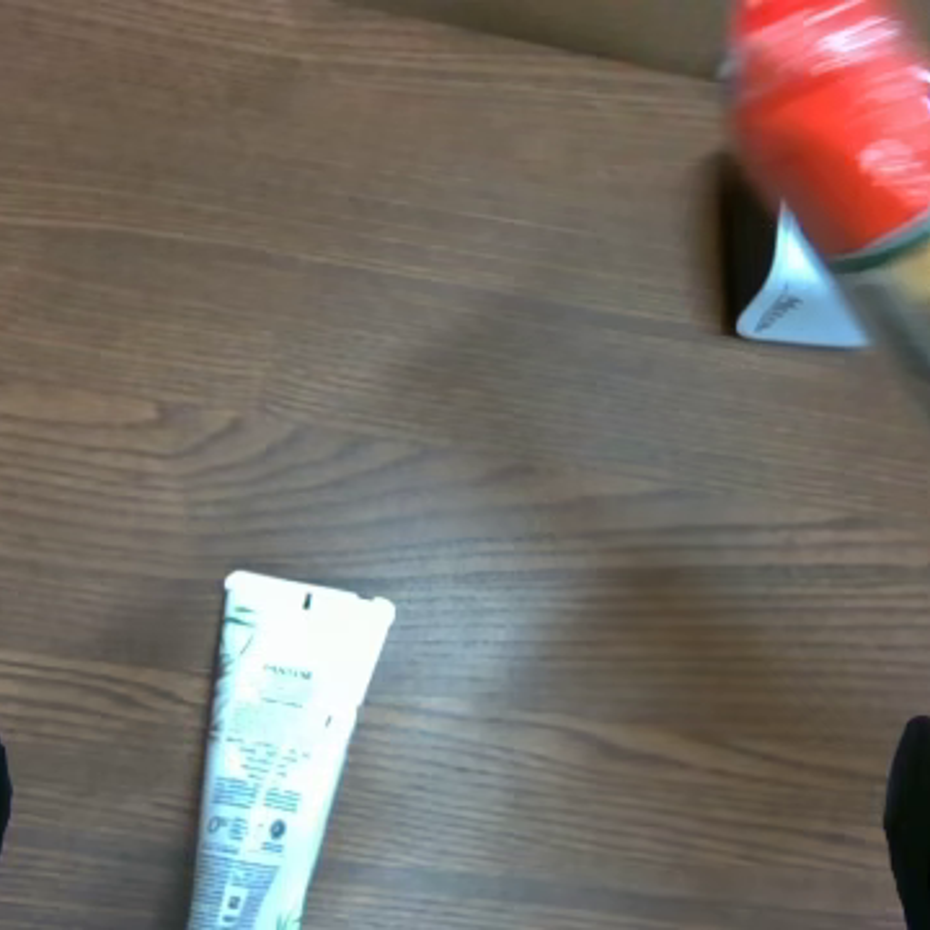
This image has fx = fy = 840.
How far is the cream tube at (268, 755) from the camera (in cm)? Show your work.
Real span ≈ 5.8 cm
Opposite edges: (207, 749), (343, 764)
Apparent span = sqrt((343 - 207)^2 + (764 - 749)^2) = 137 px
Distance = focal length * real span / apparent span = 840 * 5.8 / 137 = 35.6 cm
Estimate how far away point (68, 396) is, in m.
0.399
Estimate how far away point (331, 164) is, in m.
0.452
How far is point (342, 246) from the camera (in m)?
0.440
